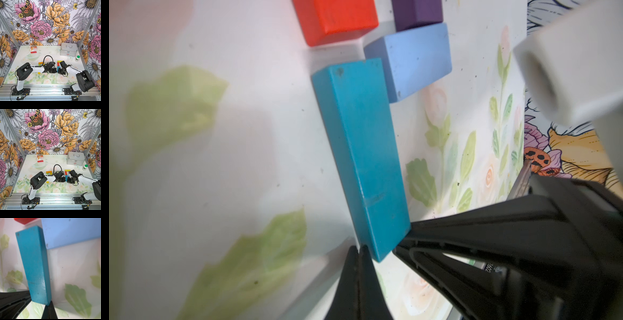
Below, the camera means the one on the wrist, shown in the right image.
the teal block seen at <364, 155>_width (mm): 32
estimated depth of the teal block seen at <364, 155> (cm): 8.0
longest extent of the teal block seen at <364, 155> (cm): 9.0
